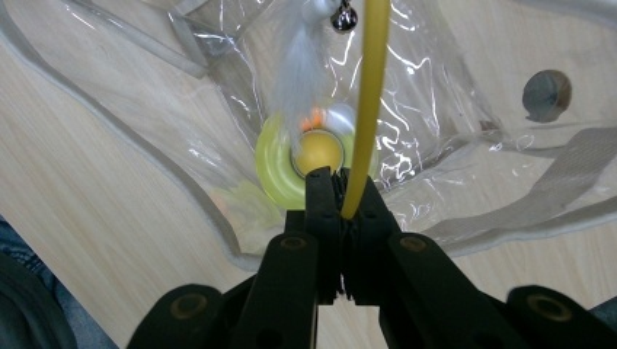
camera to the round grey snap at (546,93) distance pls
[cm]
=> 30.5
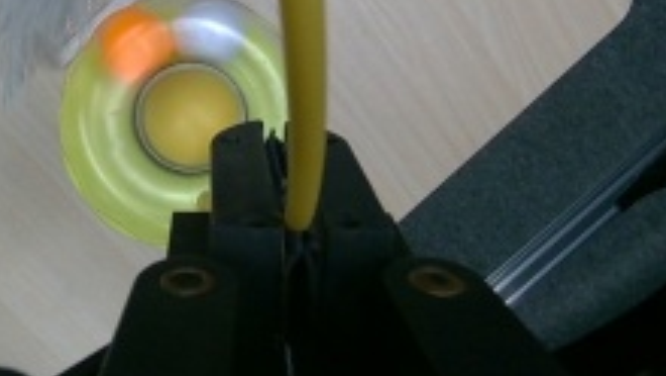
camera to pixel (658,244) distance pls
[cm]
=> 149.9
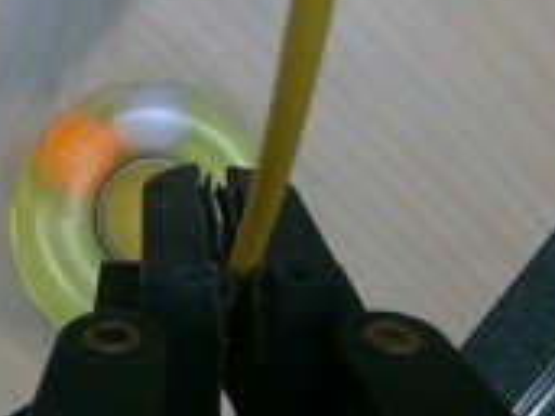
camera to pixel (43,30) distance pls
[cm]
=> 24.3
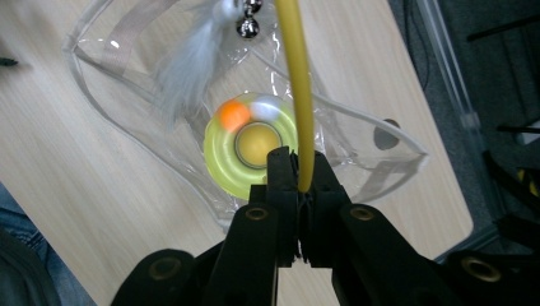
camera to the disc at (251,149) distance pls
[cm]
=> 17.0
